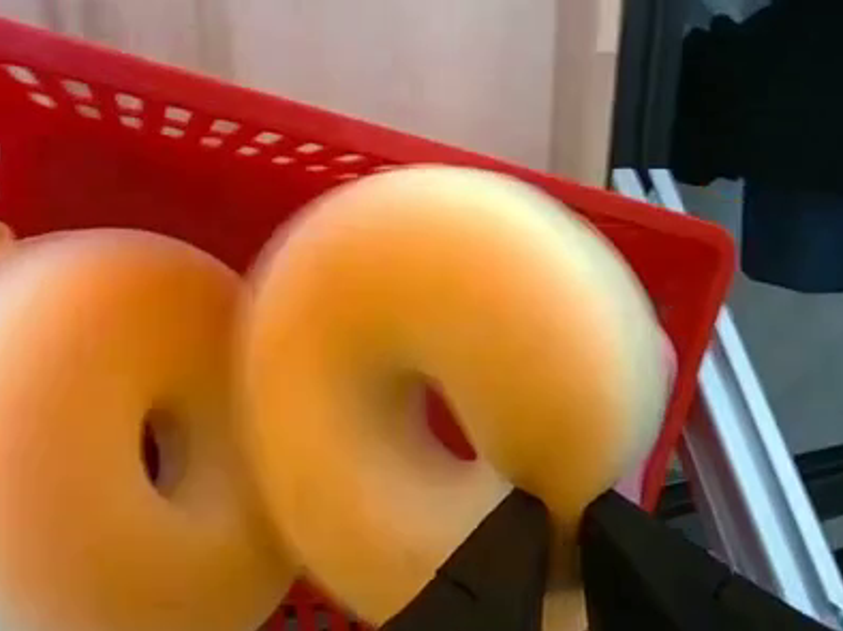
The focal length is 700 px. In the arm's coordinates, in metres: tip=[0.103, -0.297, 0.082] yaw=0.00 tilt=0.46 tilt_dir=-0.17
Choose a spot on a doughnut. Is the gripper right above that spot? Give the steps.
Doughnut: pixel (454, 394)
Where the gripper would land: (480, 426)
Error right in the picture ≈ -0.014 m
Error up in the picture ≈ 0.019 m
Picture right, in the arm's axes = (cos(yaw), sin(yaw)) = (cos(0.00), sin(0.00)) = (1.000, 0.000)
Picture up, in the arm's axes = (-sin(yaw), cos(yaw)) = (0.000, 1.000)
Move = error right × picture right + error up × picture up = -0.014 × (1.000, 0.000) + 0.019 × (0.000, 1.000) = (-0.014, 0.019) m
New position = tip + move = (0.103, -0.297) + (-0.014, 0.019) = (0.089, -0.278) m
Distance to move = √((-0.014)² + 0.019²) = 0.024 m
Lined up (within 0.02 m)? 0.024 ≥ 0.02, so no
